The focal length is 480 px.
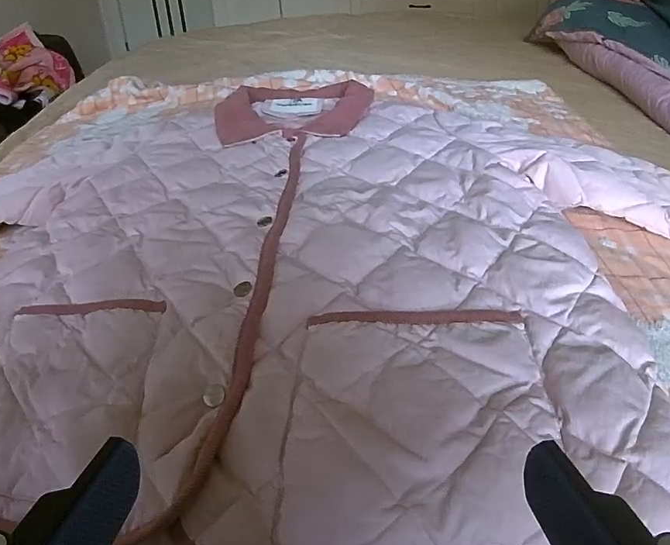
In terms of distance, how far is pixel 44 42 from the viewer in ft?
6.388

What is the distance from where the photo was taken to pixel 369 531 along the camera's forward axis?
0.641 feet

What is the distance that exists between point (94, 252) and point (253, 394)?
233 mm

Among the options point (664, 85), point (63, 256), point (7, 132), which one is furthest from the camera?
point (7, 132)

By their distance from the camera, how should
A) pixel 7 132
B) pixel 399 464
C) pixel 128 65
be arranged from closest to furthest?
pixel 399 464 < pixel 128 65 < pixel 7 132

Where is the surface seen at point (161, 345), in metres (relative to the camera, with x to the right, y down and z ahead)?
(-0.112, 0.046, 0.291)

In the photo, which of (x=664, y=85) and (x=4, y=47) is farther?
(x=4, y=47)

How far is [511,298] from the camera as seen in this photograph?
1.011 feet

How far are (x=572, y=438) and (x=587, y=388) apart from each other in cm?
3.7

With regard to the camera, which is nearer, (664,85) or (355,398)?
(355,398)

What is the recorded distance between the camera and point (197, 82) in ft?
3.089

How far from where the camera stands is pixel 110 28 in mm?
2945

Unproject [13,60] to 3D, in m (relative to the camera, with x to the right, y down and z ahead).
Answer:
(-1.553, -1.077, 1.763)

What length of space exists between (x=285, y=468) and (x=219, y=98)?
0.710 metres

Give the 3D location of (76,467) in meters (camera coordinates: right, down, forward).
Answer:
(-0.143, 0.105, 0.217)

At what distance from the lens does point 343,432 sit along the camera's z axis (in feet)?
0.769

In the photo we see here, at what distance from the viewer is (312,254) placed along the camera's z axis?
36.9 centimetres

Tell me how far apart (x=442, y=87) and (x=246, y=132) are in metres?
0.400

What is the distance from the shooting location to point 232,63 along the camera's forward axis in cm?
106.5

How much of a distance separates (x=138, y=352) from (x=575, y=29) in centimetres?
120.2

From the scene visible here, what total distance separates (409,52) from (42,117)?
878 mm

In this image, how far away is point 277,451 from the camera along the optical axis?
0.752 feet

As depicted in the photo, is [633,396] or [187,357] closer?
[633,396]
